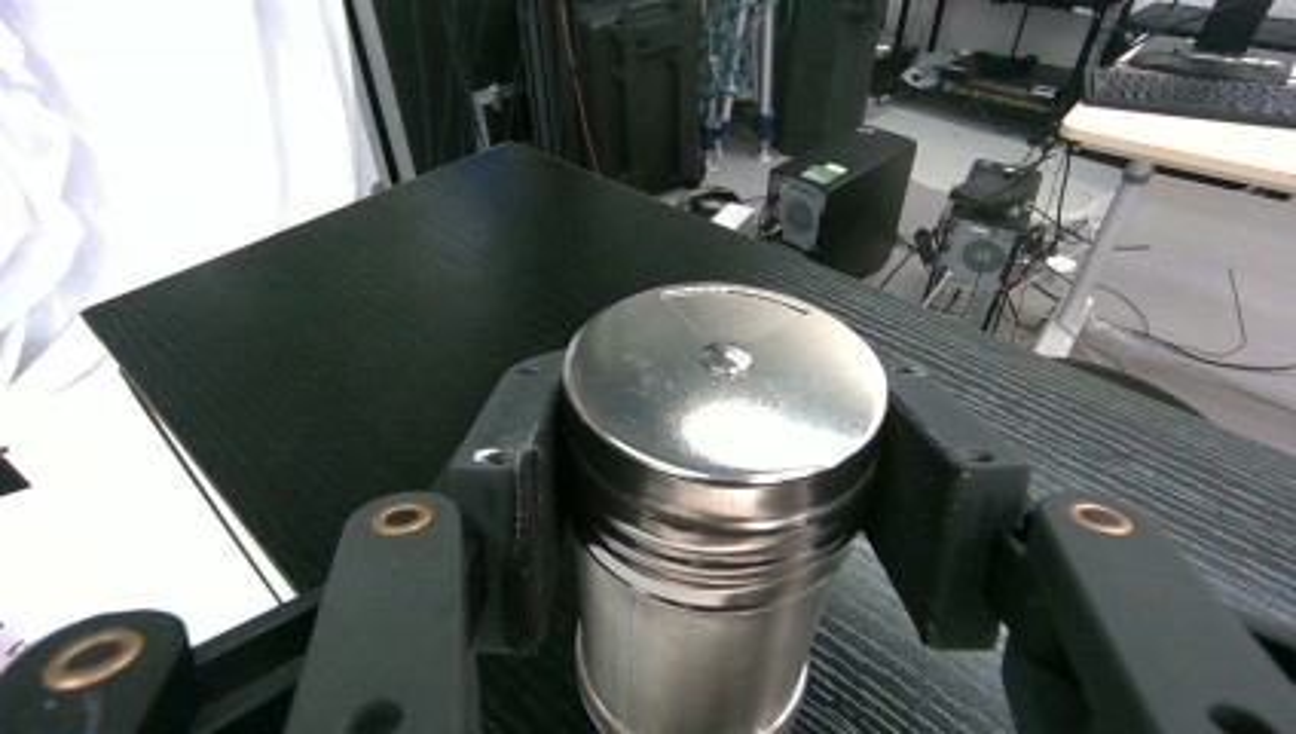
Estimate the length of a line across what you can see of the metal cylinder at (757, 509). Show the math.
Physical size ≈ 3.3 cm
Edge pixels: (576, 509), (860, 509)
Apparent size = 860 − 576 = 284 px
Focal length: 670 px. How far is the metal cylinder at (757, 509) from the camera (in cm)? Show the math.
Distance from the camera = focal length × physical size ÷ apparent size = 670 × 3.3 ÷ 284 = 7.8 cm
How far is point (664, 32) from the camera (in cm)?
181.1
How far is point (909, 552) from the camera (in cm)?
7.9
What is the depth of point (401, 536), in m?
0.06
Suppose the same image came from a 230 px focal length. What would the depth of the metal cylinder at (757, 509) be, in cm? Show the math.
Distance from the camera = focal length × physical size ÷ apparent size = 230 × 3.3 ÷ 284 = 2.7 cm
